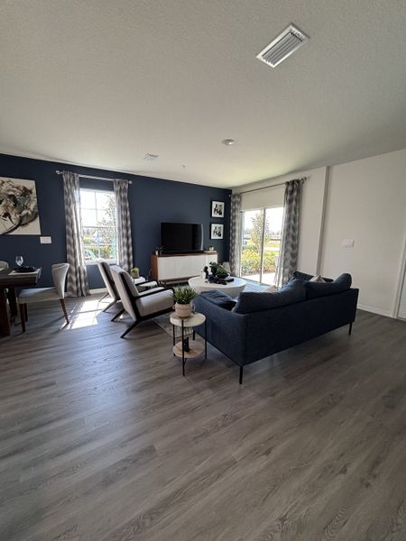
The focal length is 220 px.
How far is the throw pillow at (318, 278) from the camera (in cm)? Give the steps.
Edges: (309, 280), (325, 280)
Actual span: about 22.8 cm
Span in pixels = 325 - 309 = 16 px
Distance = focal length * actual span / span in pixels = 220 * 22.8 / 16 = 313.5 cm
